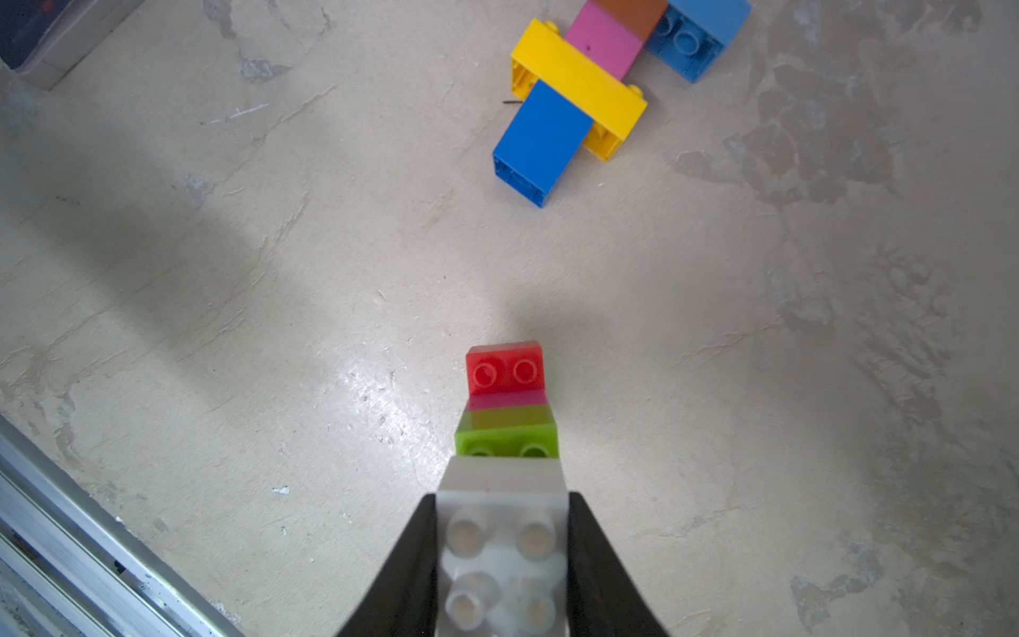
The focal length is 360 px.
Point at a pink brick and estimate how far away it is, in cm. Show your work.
Pixel: (511, 399)
Endpoints: (467, 403), (546, 396)
Span in the image = sqrt((546 - 467)**2 + (403 - 396)**2) = 79 px
Real span ~ 3.4 cm
Depth = focal length * real span / span in the image = 360 * 3.4 / 79 = 15.5 cm
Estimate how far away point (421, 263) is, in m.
0.203
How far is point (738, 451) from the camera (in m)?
0.207
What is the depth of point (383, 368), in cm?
20.7
